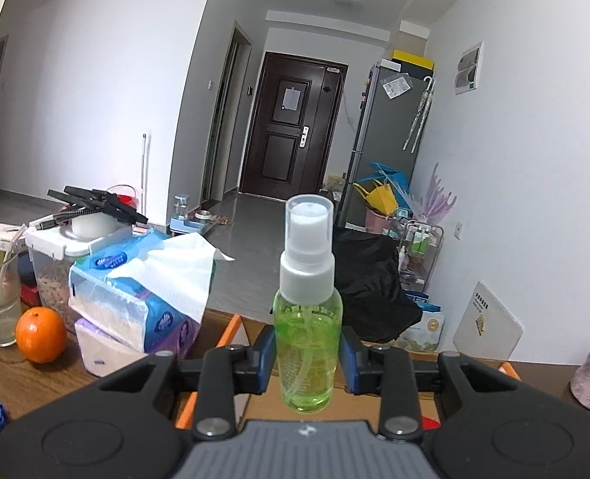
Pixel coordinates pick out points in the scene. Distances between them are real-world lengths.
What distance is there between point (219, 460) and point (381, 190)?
8.329 feet

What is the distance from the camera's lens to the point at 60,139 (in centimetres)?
236.9

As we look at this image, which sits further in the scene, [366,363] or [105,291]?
[105,291]

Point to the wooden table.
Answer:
[18, 380]

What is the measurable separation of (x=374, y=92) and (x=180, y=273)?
8.993 ft

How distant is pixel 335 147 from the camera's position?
173.70 inches

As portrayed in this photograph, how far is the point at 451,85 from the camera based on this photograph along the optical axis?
202.6cm

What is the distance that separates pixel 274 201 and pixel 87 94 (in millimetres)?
2886

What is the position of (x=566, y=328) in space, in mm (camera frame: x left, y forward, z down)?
(-812, 683, 257)

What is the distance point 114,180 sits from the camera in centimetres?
246.4

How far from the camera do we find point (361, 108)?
2727 mm

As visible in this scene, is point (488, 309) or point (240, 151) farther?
point (240, 151)

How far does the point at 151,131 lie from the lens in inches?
91.91

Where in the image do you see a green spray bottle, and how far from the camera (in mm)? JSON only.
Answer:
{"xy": [307, 346], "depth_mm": 126}

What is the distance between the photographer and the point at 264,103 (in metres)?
4.295

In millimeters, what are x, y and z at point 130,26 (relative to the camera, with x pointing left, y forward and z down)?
(1429, 2044, -1844)

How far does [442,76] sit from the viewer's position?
88.69 inches

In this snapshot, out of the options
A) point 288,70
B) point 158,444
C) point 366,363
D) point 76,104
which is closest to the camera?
point 158,444

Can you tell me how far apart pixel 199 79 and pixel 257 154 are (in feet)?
6.814
